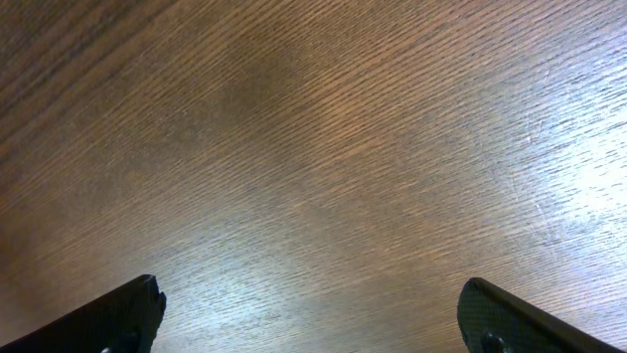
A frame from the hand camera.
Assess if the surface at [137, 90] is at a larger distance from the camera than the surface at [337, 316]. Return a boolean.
False
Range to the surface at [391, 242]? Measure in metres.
0.187
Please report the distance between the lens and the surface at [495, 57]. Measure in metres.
0.141
